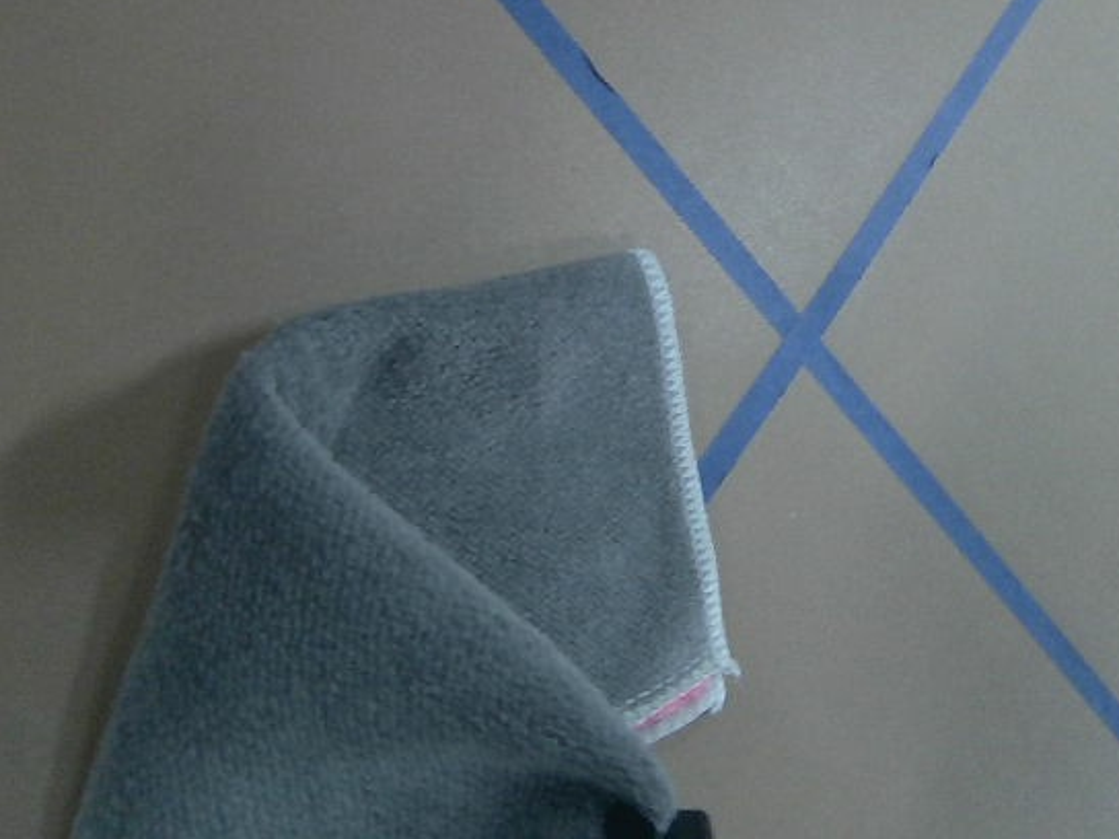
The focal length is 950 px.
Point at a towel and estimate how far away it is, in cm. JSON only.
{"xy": [432, 622], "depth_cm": 18.9}
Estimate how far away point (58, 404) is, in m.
0.188
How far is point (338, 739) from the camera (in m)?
0.187
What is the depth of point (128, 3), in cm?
19.9
